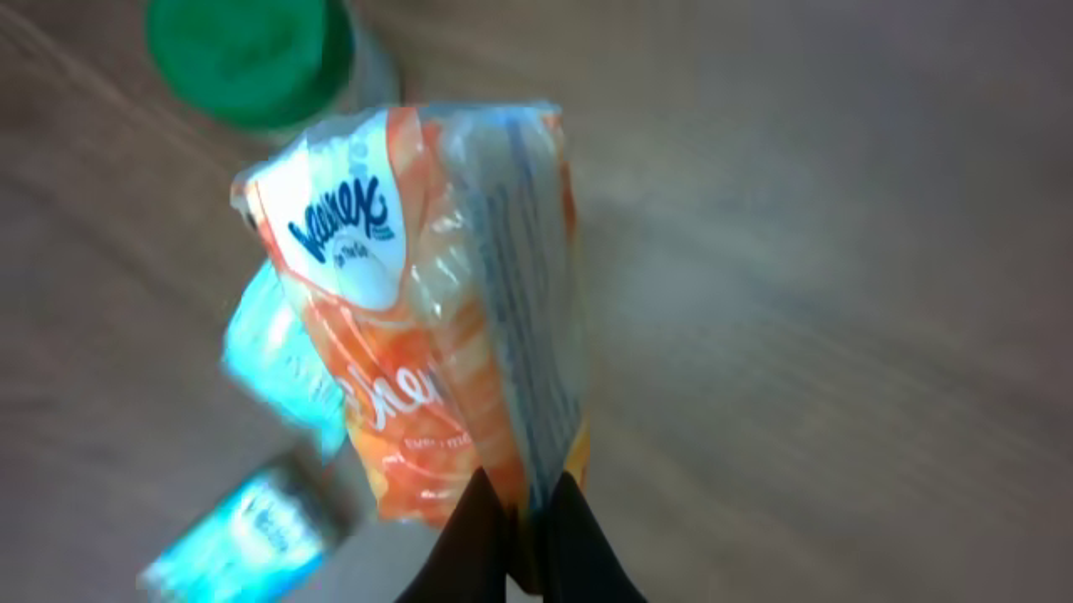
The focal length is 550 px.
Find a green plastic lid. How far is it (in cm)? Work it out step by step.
Position in the image: (252, 56)
Opposite edges: (158, 64), (351, 64)
Span in the image = 351 - 158 = 193 px
Real span ≈ 6.7 cm
Distance from the camera = focal length * real span / span in the image = 550 * 6.7 / 193 = 19.1 cm
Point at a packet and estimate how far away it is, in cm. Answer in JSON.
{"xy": [408, 208], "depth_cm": 7.2}
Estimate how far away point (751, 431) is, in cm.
25.7
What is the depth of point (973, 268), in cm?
25.1
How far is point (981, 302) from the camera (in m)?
0.251
